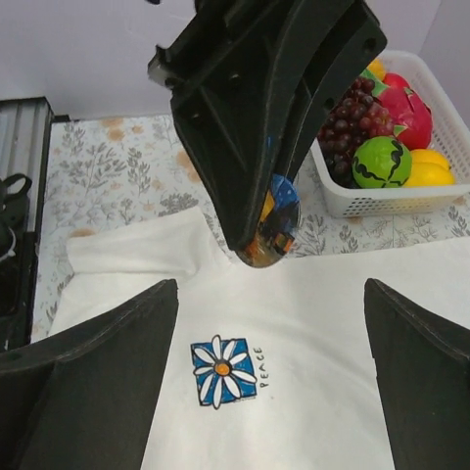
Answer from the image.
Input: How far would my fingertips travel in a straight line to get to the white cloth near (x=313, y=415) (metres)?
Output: My estimate: 0.354 meters.
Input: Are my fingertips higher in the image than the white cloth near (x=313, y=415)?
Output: Yes.
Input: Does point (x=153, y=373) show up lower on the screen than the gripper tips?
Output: Yes.
